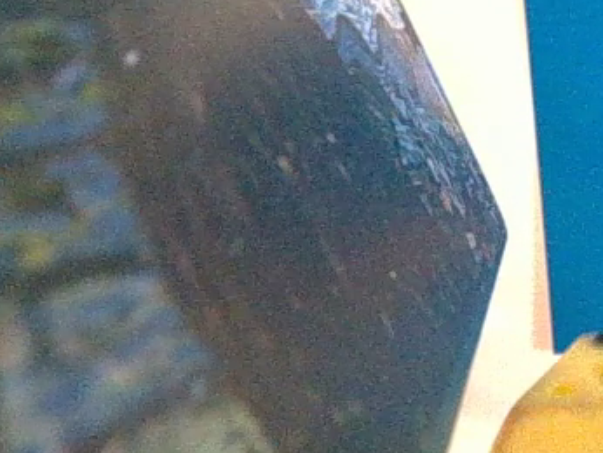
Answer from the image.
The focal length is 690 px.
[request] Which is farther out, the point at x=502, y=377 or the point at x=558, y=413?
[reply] The point at x=502, y=377
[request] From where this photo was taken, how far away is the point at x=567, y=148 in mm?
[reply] About 546 mm
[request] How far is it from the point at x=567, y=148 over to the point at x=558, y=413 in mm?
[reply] About 446 mm
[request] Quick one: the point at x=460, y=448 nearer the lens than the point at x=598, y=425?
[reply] No
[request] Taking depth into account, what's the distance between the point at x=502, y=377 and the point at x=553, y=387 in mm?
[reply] About 483 mm
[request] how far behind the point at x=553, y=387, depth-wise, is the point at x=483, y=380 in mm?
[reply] About 462 mm
